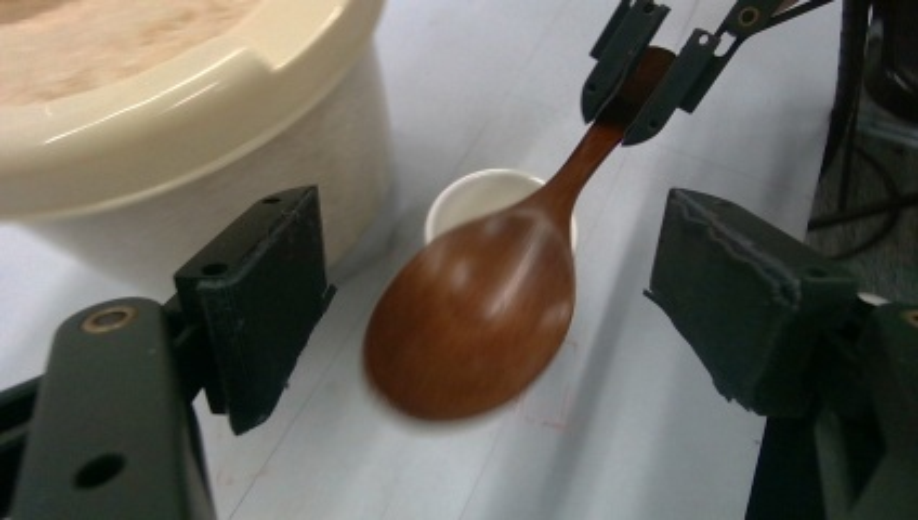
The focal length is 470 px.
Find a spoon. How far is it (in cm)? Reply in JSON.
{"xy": [470, 319], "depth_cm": 11.2}
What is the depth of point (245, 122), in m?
0.138
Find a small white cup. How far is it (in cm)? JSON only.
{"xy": [488, 189], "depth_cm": 21.4}
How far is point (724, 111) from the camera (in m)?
0.313
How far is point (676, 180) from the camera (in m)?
0.288
